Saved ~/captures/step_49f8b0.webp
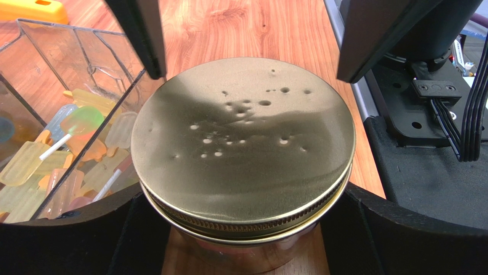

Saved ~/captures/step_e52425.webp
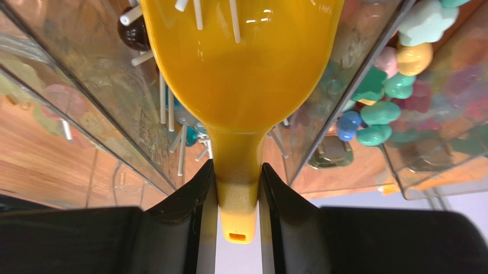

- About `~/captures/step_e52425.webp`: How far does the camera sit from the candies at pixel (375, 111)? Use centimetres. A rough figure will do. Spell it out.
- sixteen centimetres
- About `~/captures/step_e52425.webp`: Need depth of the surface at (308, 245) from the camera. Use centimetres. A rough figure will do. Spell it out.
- five centimetres
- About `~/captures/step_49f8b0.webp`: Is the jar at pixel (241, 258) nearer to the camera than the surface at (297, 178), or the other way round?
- the surface at (297, 178)
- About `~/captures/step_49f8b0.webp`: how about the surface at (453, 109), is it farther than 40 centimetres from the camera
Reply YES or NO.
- NO
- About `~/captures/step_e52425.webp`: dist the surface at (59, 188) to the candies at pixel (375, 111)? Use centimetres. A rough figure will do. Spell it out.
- thirty-six centimetres
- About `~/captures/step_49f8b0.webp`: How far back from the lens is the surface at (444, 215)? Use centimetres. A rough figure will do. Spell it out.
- fourteen centimetres
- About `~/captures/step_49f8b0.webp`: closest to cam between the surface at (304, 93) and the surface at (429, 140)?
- the surface at (304, 93)
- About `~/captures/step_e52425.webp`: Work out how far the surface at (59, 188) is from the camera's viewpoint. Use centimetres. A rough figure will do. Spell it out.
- thirty-one centimetres
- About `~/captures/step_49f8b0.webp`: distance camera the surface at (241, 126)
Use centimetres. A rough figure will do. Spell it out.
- nine centimetres
